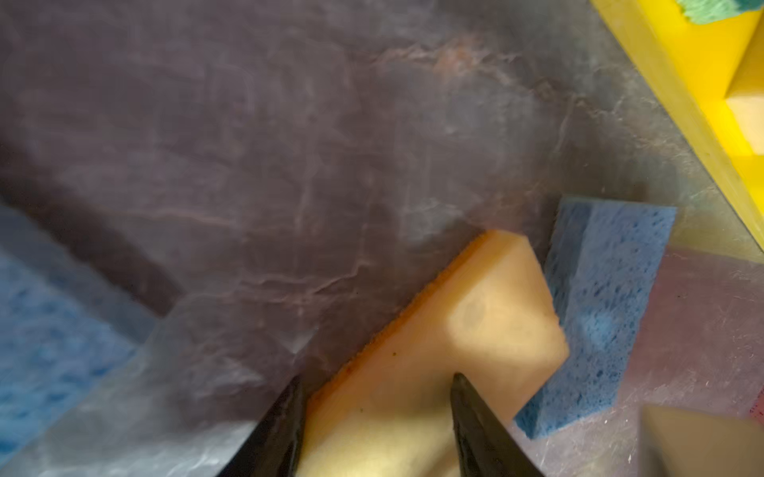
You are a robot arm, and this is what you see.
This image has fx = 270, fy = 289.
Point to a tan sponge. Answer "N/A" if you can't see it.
(475, 322)
